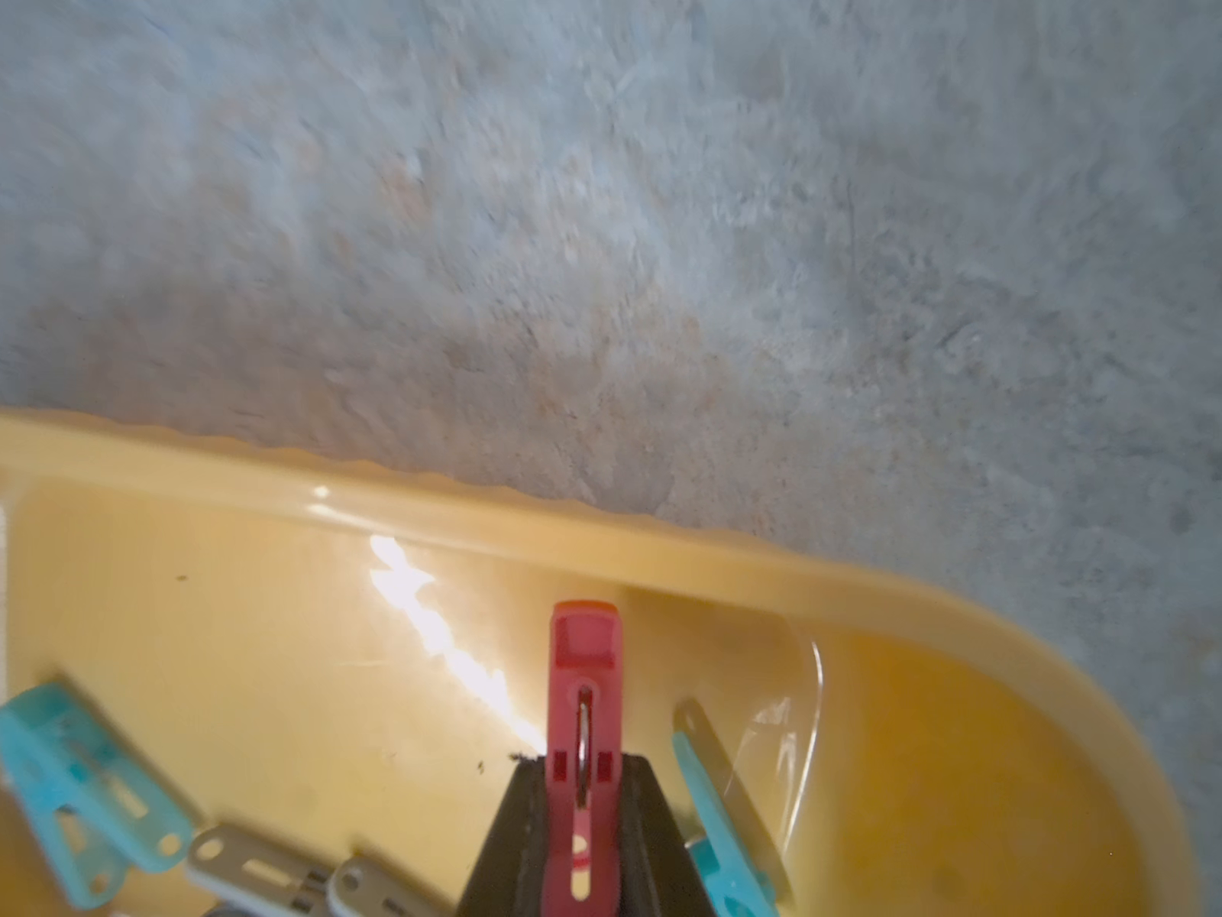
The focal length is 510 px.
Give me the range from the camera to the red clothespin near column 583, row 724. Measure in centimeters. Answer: 8.0
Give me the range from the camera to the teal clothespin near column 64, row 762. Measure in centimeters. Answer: 12.8
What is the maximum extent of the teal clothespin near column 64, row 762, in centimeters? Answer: 5.0
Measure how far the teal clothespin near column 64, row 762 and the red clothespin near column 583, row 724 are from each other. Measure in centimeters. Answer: 14.2
